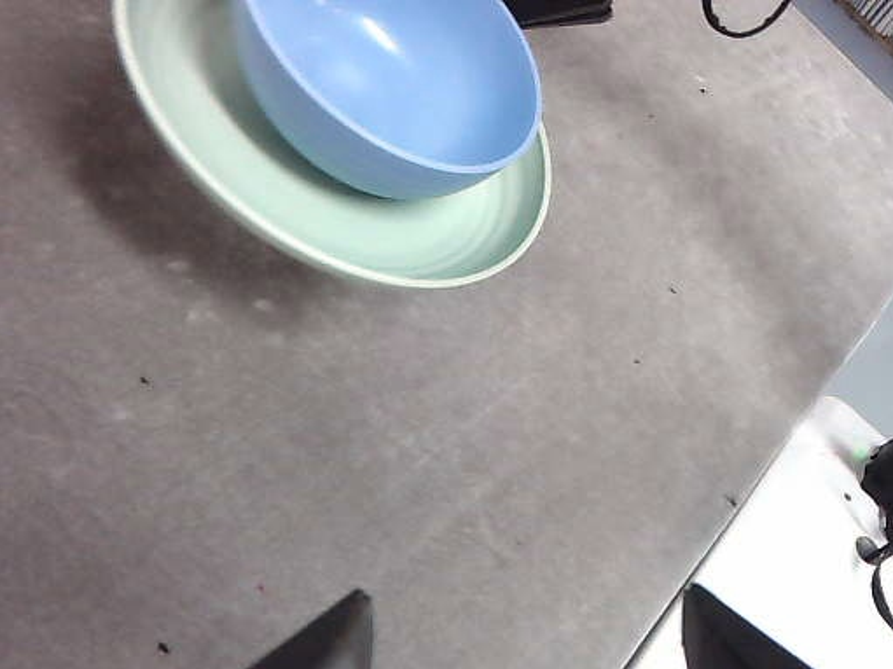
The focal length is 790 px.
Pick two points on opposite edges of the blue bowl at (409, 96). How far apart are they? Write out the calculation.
Actual span: about 14.1 cm
Edges: (257, 99), (539, 99)
Span in pixels = 539 - 257 = 282 px
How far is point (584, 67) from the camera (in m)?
0.649
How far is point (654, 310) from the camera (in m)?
0.541
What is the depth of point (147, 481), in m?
0.337
